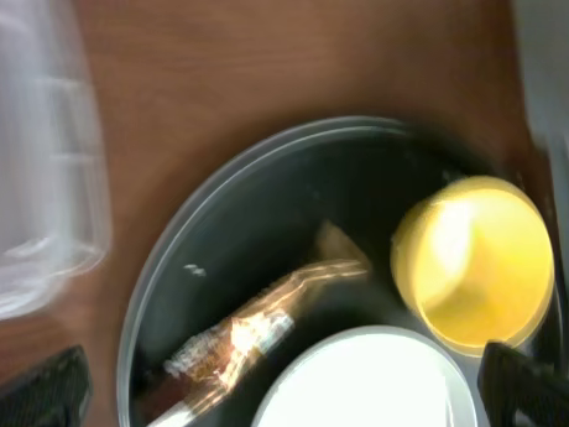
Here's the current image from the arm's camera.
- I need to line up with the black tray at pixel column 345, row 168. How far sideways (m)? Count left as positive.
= -0.043
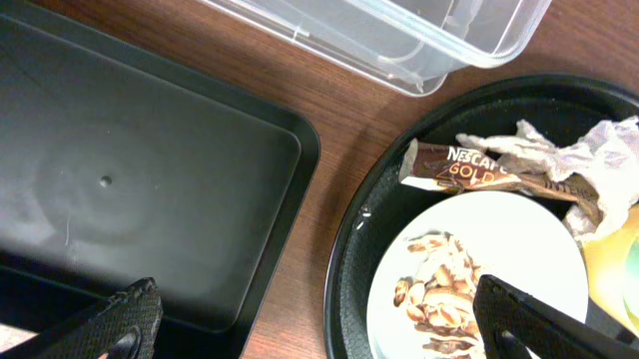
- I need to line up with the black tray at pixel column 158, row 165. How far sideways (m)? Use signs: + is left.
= 0.119
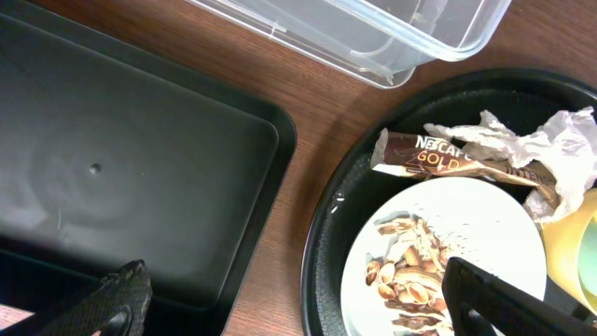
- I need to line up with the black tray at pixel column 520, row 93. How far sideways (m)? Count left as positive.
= -0.205
